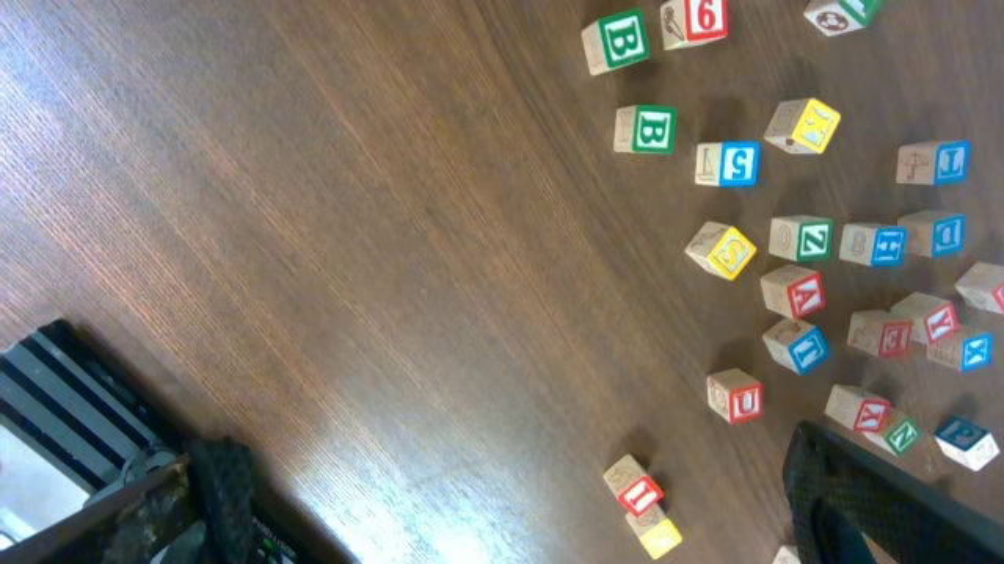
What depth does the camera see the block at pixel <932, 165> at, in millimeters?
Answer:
392 millimeters, roughly.
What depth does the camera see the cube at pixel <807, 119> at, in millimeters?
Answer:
359 millimeters, roughly.
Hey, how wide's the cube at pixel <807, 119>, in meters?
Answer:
I'd estimate 0.043 meters.
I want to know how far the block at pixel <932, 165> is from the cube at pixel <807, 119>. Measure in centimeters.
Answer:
Around 12.5 centimeters, point to point.
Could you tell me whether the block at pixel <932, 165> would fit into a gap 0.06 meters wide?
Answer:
Yes.
